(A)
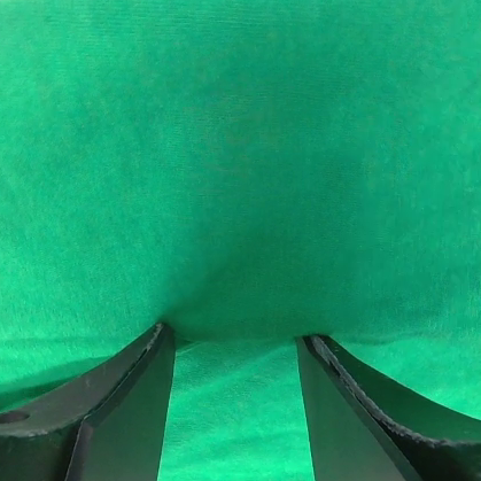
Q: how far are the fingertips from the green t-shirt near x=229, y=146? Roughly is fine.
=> ~6 centimetres
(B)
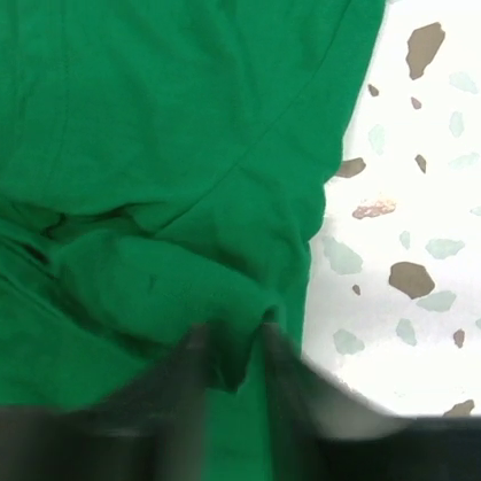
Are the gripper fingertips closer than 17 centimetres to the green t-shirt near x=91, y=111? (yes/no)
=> Yes
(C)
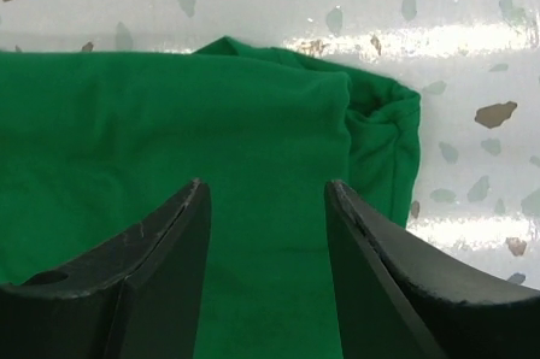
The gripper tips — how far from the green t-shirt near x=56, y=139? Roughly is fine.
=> ~12 centimetres
